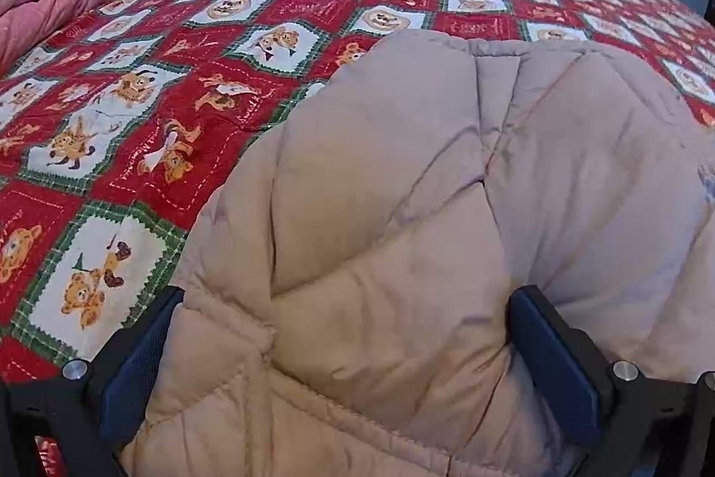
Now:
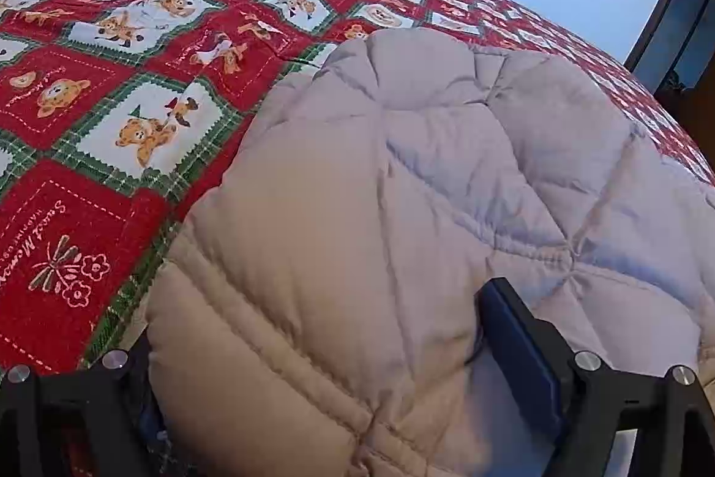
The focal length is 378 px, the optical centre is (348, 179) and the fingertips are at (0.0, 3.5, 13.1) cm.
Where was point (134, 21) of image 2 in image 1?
[90, 127]
